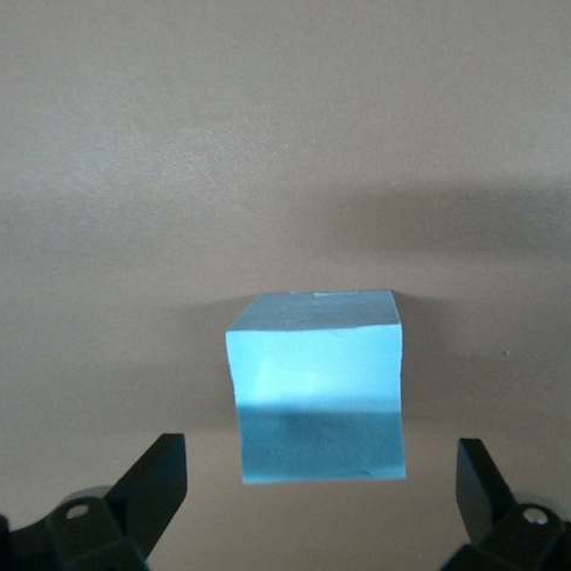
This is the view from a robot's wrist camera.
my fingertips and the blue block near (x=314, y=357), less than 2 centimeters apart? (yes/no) no
